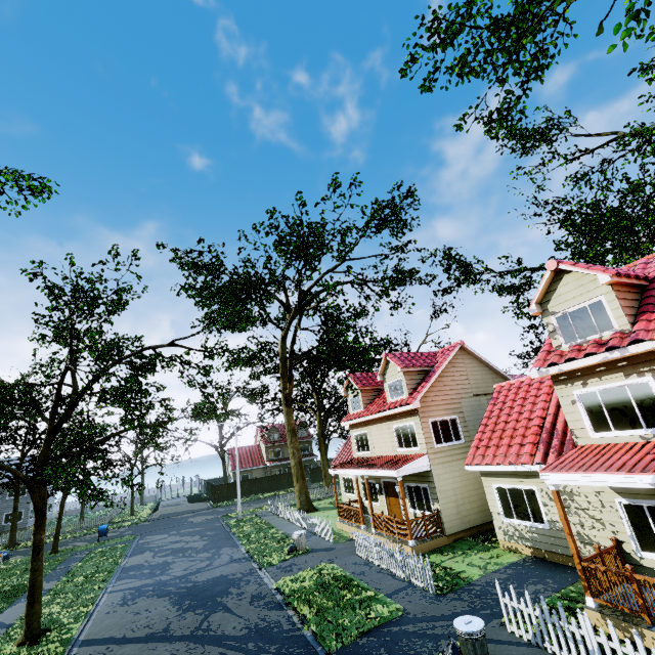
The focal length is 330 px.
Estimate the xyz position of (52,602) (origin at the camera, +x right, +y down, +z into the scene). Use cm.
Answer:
(-1283, 1283, 1529)

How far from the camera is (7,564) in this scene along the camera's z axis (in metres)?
25.1

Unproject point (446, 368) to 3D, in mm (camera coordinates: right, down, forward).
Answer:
(6741, 2343, 18516)

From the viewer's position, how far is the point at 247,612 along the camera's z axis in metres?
11.8

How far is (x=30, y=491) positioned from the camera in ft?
41.9

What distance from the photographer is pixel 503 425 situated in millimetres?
14297

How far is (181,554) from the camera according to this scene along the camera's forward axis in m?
20.9

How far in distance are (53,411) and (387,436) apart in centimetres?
1620

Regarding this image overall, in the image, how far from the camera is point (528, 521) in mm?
12391

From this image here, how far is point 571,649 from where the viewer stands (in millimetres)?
7008

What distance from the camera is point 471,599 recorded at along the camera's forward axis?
10.1m

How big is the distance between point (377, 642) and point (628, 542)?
7321 mm

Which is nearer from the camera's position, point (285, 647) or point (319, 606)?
point (285, 647)

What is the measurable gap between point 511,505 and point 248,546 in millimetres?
15585

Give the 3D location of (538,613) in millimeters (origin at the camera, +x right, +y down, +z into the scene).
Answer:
(4938, 6684, 7652)

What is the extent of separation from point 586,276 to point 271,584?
1664 cm

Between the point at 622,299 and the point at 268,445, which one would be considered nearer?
the point at 622,299

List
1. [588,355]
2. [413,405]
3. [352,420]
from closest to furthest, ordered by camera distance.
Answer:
[588,355], [413,405], [352,420]

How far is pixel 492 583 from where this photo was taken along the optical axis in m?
10.7

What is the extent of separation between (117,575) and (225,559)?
246 inches

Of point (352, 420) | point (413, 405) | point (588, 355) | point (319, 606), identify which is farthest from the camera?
point (352, 420)

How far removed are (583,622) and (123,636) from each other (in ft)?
46.1

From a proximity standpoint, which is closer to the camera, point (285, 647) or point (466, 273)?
point (285, 647)
